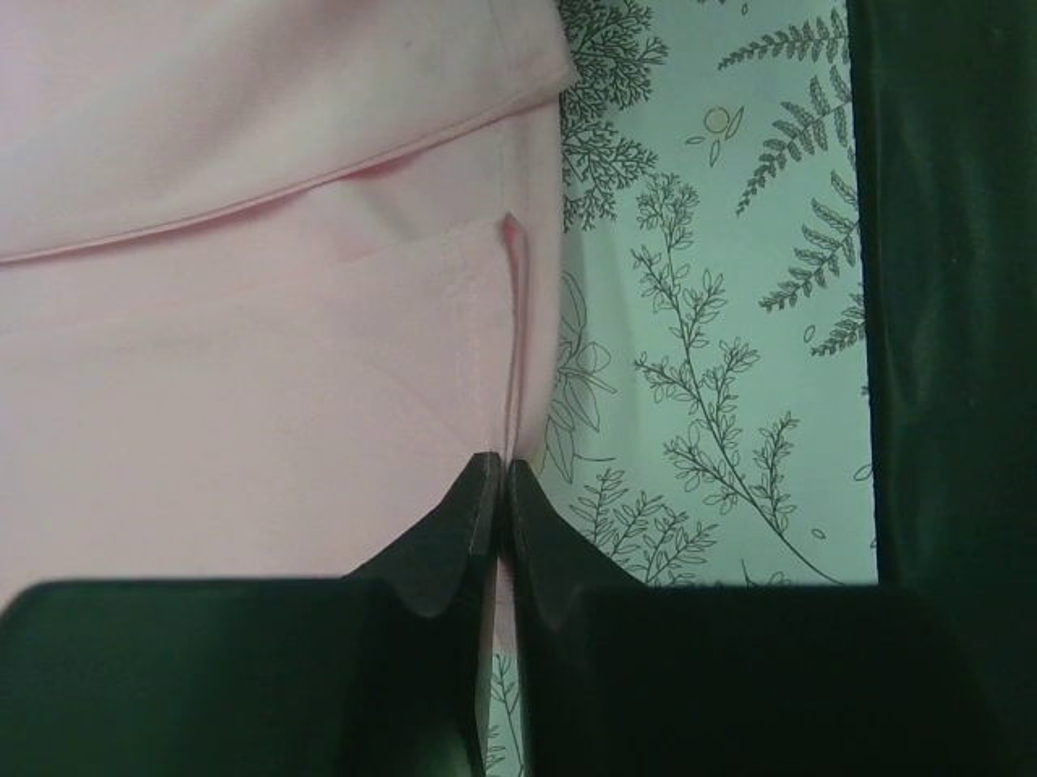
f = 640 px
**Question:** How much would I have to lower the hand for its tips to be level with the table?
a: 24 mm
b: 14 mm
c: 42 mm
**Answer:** c

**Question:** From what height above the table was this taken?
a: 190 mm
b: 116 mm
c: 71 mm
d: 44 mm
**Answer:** a

